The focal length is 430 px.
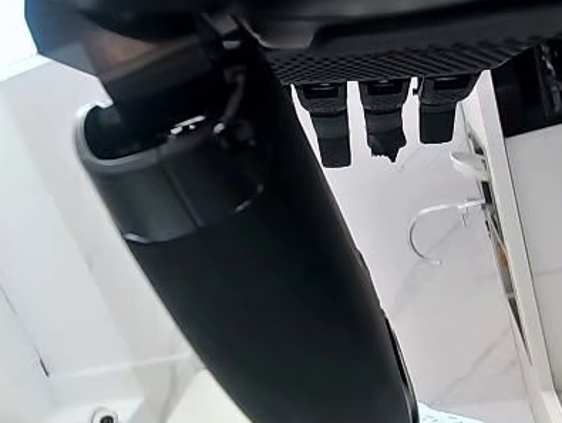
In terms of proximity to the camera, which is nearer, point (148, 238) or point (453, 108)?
point (148, 238)

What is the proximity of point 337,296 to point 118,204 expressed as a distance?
41 mm

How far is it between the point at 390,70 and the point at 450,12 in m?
0.035

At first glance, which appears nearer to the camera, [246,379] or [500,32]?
[500,32]

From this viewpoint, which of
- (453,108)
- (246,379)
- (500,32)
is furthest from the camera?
(453,108)

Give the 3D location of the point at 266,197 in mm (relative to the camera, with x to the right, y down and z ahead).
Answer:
(-2, -2, 69)

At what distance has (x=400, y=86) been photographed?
0.135m

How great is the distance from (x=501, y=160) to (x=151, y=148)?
1.067m

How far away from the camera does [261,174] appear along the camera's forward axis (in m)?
0.067

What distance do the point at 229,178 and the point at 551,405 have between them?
1392 millimetres

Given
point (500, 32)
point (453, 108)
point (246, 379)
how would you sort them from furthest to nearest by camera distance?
point (453, 108) > point (246, 379) > point (500, 32)

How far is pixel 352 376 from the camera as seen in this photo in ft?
0.280

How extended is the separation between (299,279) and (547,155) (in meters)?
1.100

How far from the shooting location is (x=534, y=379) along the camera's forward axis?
1.181m

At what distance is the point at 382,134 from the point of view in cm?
17.2

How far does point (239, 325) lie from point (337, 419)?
0.105 feet

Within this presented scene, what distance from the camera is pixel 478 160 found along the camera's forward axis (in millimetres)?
1026

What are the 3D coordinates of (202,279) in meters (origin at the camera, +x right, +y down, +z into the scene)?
(-0.013, 0.011, 0.073)

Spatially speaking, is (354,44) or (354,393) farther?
(354,393)

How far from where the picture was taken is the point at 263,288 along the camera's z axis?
0.242ft

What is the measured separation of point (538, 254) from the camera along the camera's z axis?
41.39 inches

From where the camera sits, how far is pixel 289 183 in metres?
0.071

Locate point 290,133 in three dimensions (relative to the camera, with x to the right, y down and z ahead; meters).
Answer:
(0.002, -0.013, 0.071)
